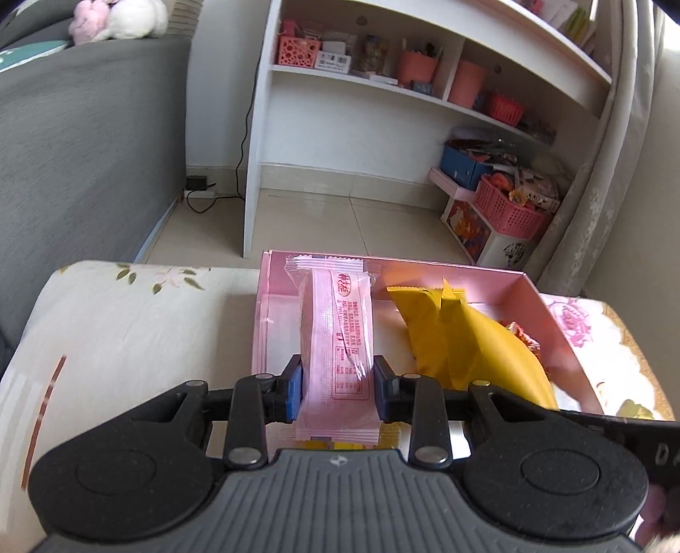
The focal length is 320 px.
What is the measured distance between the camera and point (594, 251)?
721 millimetres

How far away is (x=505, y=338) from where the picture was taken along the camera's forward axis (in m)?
0.140

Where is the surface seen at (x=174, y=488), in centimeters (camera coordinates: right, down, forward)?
(-3.1, 3.8, 4.6)

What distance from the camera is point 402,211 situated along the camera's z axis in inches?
45.87

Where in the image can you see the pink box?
(525,303)

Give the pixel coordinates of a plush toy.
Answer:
(124, 19)

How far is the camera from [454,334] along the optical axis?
0.154m

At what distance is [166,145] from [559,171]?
3.822ft

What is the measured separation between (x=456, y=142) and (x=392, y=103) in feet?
0.863

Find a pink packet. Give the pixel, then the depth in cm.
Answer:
[336, 339], 14.1 cm

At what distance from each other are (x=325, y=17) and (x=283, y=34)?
0.191 m

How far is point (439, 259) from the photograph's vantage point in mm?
982

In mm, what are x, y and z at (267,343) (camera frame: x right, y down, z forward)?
(-51, 39, 226)

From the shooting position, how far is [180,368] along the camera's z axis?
0.632ft

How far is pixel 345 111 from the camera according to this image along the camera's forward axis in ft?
3.051

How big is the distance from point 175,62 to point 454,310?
0.835 metres

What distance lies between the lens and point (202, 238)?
31.32 inches

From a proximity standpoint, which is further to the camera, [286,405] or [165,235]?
[165,235]

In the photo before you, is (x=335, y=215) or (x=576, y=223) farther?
(x=335, y=215)

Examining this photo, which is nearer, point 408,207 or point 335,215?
point 335,215
